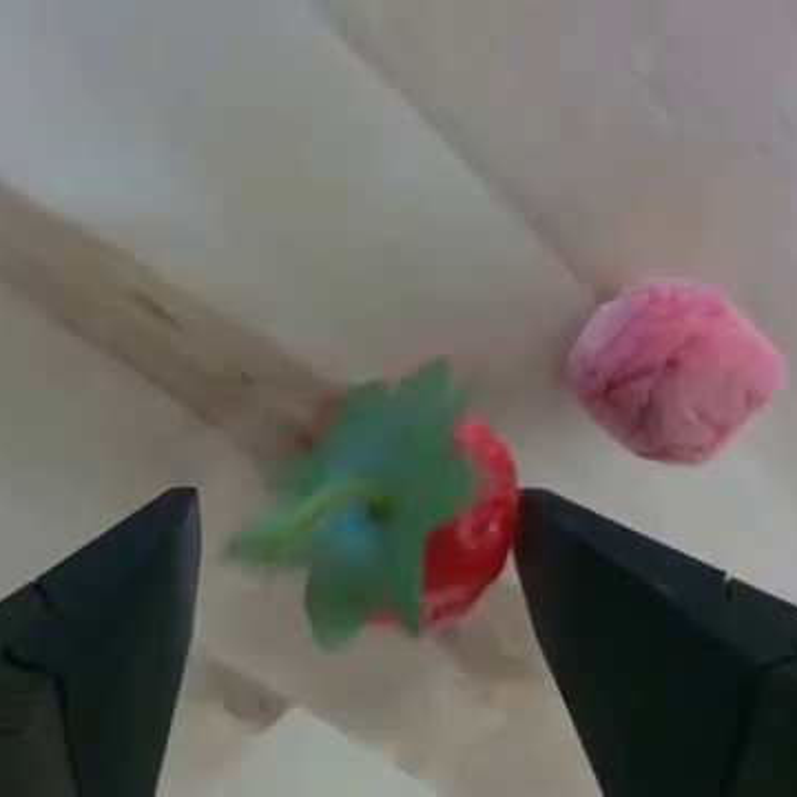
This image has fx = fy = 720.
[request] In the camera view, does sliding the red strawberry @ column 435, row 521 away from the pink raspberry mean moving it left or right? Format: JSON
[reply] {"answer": "left"}
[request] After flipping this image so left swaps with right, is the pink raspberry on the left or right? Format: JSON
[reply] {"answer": "left"}
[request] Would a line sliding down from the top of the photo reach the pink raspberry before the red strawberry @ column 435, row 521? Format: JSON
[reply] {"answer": "yes"}
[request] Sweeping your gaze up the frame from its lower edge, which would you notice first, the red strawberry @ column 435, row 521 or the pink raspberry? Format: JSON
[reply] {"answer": "the red strawberry"}
